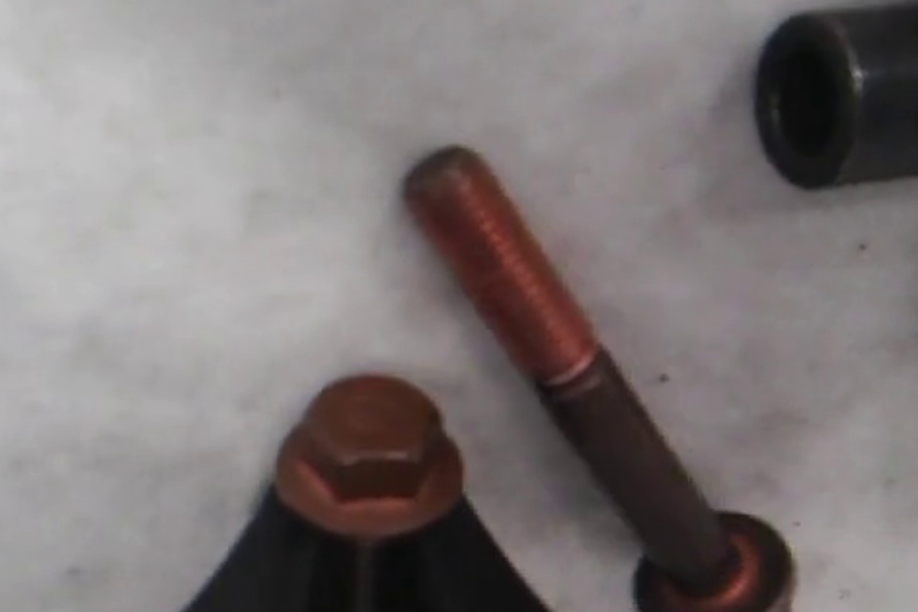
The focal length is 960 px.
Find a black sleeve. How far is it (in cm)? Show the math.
Position in the image: (870, 92)
Edges: (860, 9), (878, 180)
Span in the image = sqrt((878 - 860)^2 + (180 - 9)^2) = 172 px
Physical span ≈ 1.7 cm
Depth = focal length * physical span / span in the image = 960 * 1.7 / 172 = 9.5 cm
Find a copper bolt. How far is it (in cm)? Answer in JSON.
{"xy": [371, 451], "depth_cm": 10.0}
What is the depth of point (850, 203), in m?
0.115
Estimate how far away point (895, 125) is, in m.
0.095
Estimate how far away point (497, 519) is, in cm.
12.7
